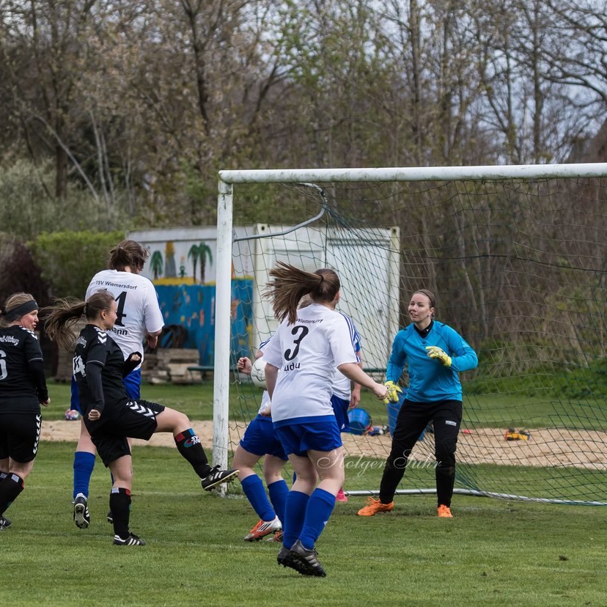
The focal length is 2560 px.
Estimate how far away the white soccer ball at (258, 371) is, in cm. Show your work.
Edges: (259, 357), (259, 387)
Physical size ≈ 37.7 cm
Size in the image = 387 - 357 = 30 px
Depth = focal length * physical size / size in the image = 2560 * 37.7 / 30 = 3217.1 cm
